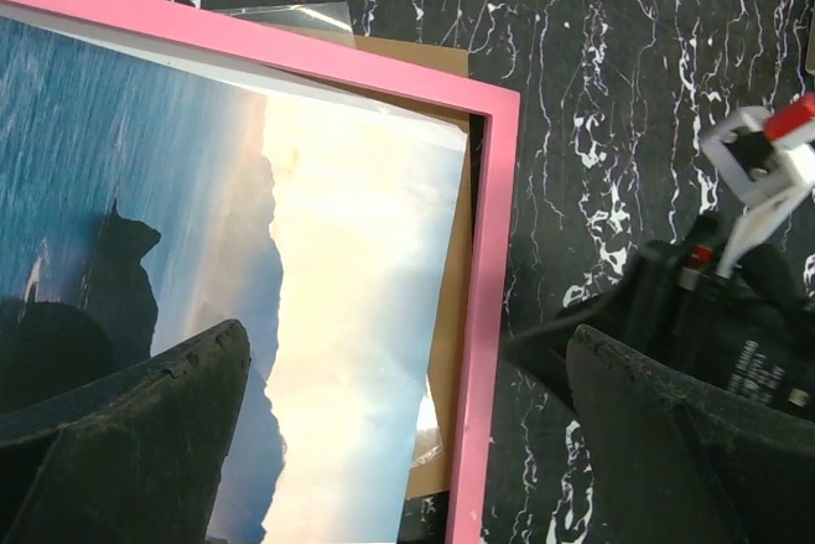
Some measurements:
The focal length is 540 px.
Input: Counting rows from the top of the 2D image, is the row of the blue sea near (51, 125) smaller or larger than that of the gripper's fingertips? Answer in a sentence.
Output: The row number is smaller for the blue sea near (51, 125).
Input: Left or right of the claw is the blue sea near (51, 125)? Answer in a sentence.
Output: Measured against the claw, the blue sea near (51, 125) lies left.
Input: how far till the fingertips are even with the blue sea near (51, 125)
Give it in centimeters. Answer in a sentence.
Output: The forward offset of the blue sea near (51, 125) from the gripper's fingertips along the gripper's pointing direction is 15.5 centimeters.
